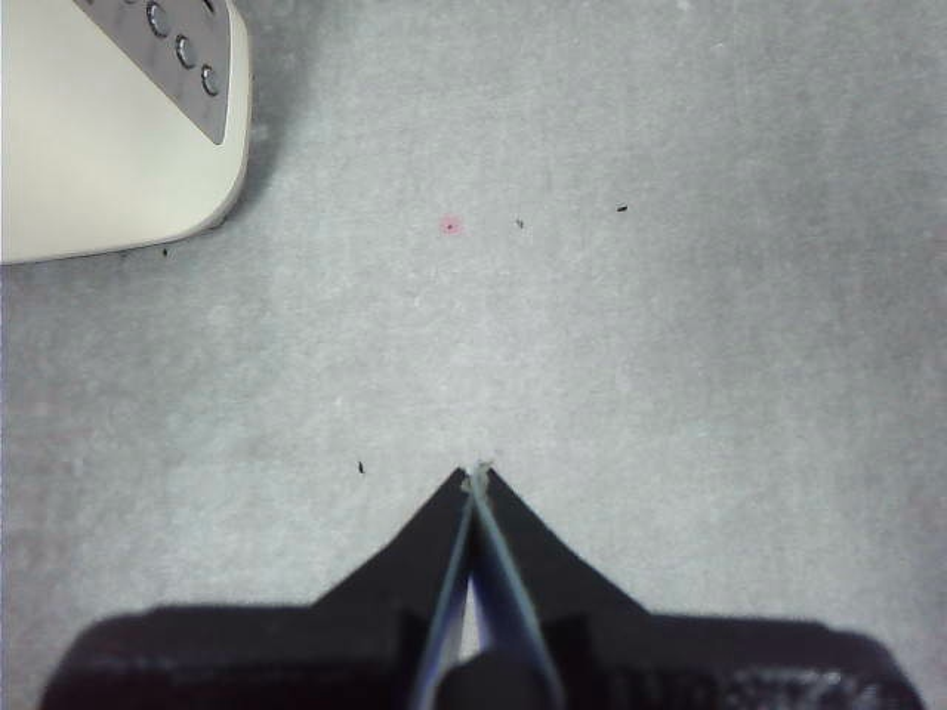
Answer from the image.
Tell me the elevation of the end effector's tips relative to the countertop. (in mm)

188 millimetres

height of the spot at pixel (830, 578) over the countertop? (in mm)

0 millimetres

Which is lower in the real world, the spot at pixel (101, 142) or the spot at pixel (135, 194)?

The spot at pixel (135, 194)

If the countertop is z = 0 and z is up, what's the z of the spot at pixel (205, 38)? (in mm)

69 millimetres

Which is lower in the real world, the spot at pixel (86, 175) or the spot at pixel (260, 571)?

The spot at pixel (260, 571)

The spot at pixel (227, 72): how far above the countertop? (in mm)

48 millimetres

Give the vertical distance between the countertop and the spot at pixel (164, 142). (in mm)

78 millimetres

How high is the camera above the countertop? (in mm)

323 millimetres

